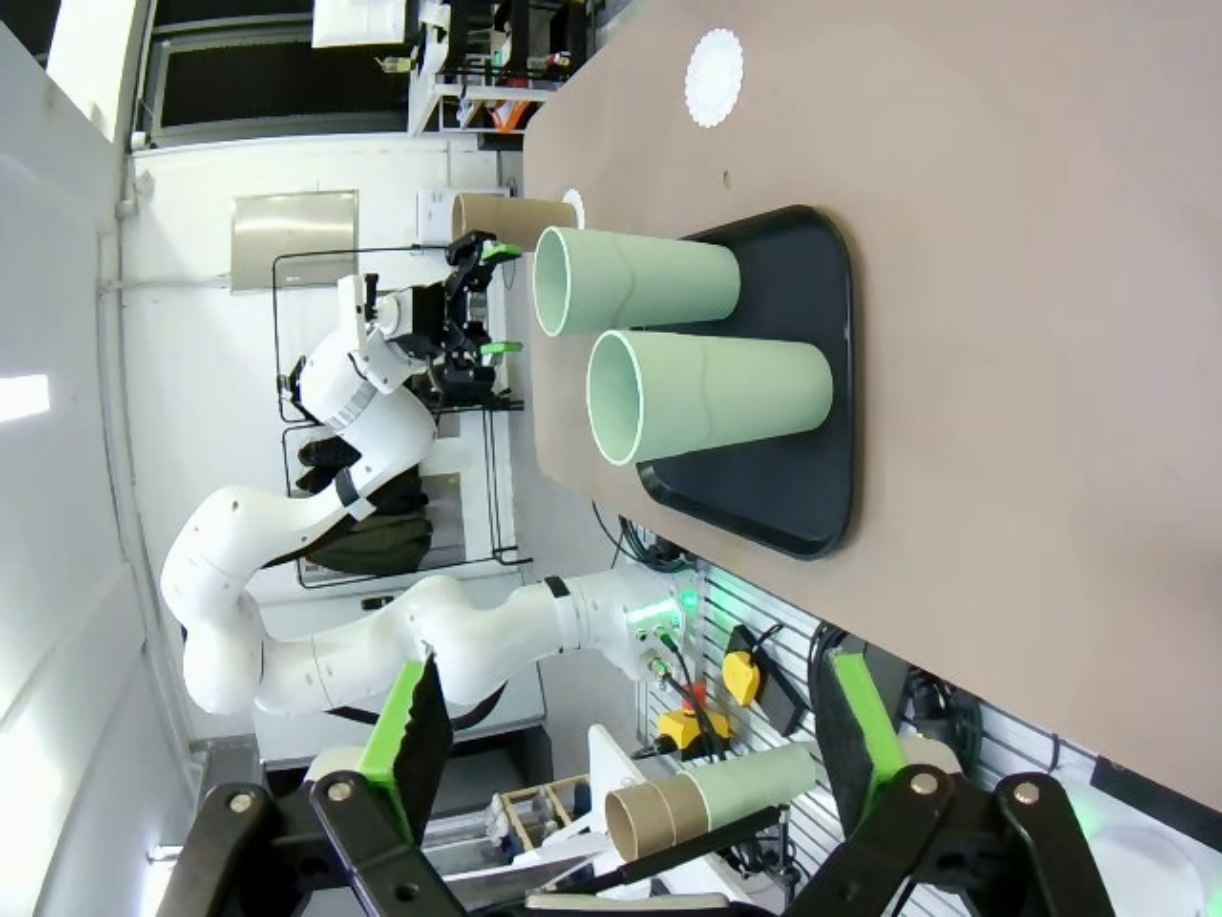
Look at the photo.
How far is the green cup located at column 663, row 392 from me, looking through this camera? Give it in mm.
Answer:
408 mm from the camera.
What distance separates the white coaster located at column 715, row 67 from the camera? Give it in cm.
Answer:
The camera is 54 cm from the white coaster located at column 715, row 67.
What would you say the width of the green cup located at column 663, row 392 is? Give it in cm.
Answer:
7 cm, roughly.
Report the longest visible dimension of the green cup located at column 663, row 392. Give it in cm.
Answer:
I make the green cup located at column 663, row 392 about 17 cm.
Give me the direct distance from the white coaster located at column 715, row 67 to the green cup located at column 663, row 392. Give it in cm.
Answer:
35 cm or so.
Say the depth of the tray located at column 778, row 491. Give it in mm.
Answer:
553 mm.
